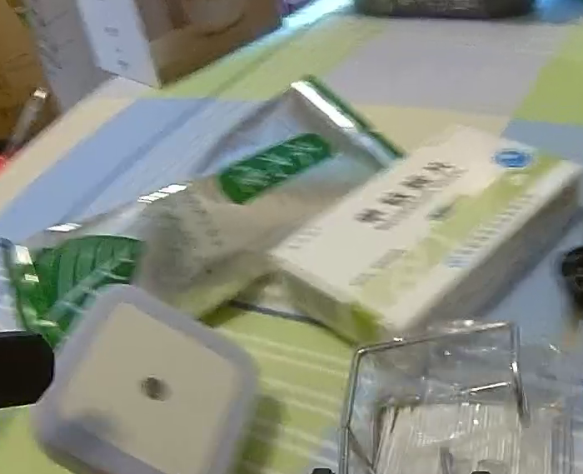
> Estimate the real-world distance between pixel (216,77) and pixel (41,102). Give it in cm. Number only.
73.4
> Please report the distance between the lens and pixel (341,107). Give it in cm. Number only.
31.8
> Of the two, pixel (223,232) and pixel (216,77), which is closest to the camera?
pixel (223,232)
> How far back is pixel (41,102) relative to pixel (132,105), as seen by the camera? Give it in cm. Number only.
59.8
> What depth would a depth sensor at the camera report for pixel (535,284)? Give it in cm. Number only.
23.5
